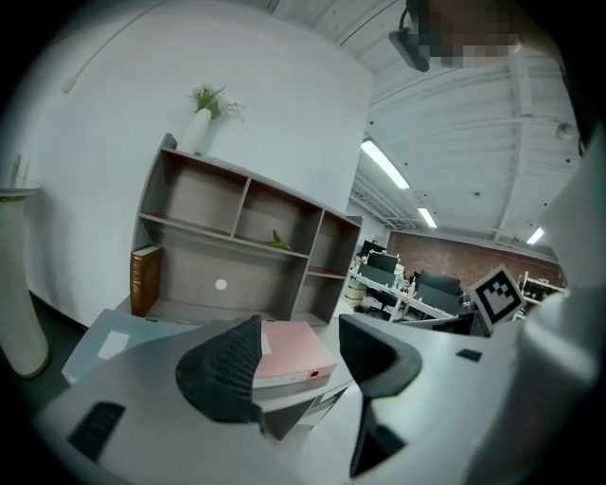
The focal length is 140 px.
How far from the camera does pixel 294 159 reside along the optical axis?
61.0cm

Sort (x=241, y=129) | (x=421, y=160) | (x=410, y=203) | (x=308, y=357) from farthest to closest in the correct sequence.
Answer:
(x=410, y=203), (x=421, y=160), (x=241, y=129), (x=308, y=357)

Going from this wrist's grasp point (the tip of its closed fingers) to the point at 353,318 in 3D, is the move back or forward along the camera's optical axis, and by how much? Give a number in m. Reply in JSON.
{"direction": "back", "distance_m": 0.027}

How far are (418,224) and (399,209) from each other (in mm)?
1031

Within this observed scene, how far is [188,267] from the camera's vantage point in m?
0.477

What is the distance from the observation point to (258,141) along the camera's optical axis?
52.2 centimetres

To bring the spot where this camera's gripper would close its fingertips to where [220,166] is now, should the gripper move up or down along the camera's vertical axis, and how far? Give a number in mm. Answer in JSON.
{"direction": "up", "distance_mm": 298}

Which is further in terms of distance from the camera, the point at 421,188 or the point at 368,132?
the point at 421,188

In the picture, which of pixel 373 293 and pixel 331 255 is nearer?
pixel 331 255

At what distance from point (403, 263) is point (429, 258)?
0.884m

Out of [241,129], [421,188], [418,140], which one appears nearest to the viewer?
[241,129]

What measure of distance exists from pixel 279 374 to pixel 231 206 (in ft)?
1.891

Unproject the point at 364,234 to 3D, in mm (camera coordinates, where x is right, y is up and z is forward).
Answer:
(2044, 353, 4442)

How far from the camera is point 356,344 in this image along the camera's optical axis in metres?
0.072

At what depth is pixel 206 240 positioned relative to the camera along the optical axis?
1.607ft

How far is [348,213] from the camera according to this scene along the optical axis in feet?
13.122

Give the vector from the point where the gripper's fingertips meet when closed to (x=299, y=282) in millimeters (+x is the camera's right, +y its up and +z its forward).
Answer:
(-16, -104, 474)

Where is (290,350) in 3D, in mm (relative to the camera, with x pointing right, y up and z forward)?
(-35, -323, 380)

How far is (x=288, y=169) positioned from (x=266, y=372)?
0.741 meters

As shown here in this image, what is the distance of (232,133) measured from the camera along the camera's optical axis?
467 millimetres

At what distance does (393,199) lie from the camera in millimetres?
3203

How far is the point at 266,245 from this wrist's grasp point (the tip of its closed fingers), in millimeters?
405

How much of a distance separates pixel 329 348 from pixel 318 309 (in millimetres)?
295

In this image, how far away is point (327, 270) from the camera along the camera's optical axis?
73.1 centimetres

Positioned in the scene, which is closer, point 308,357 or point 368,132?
point 308,357

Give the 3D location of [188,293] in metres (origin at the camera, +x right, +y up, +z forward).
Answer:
(-0.470, -0.201, 0.488)

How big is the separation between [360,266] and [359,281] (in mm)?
343
